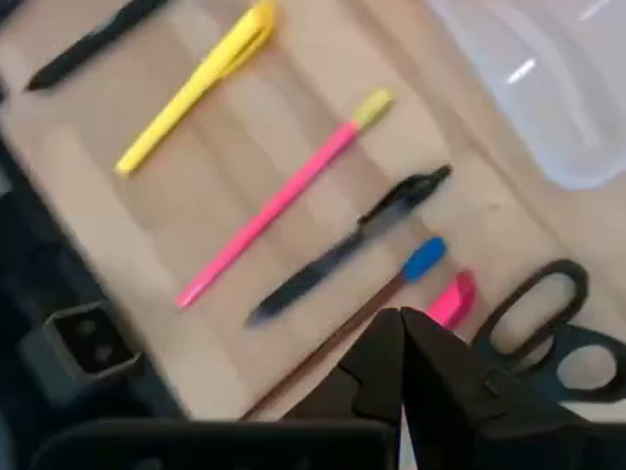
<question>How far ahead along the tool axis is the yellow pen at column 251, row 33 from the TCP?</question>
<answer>approximately 0.184m</answer>
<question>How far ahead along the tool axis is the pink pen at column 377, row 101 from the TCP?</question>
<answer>approximately 0.158m</answer>
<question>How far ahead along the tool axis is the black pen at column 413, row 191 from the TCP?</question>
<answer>approximately 0.137m</answer>
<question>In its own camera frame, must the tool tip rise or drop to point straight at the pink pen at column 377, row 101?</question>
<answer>up</answer>
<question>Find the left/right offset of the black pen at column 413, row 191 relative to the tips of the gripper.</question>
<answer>0.020m to the right</answer>
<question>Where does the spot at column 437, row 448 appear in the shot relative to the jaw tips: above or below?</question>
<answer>below</answer>
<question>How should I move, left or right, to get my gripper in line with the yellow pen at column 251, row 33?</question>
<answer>left</answer>
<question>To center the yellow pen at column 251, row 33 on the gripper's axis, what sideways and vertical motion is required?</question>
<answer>0.068m to the left / 0.077m up</answer>
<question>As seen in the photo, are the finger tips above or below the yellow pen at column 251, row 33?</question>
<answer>below</answer>
